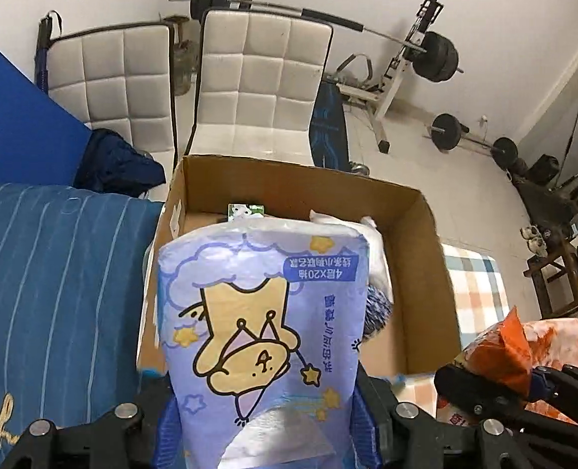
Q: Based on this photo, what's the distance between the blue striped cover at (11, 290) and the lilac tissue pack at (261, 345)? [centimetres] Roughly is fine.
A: 40 cm.
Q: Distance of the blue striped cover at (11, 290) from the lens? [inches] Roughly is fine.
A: 11 in.
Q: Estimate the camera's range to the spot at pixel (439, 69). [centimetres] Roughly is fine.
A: 137 cm.
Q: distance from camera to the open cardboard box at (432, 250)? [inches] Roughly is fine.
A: 14 in.
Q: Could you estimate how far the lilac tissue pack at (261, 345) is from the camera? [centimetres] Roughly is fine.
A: 8 cm.
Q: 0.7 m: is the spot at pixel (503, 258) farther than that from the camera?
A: Yes.
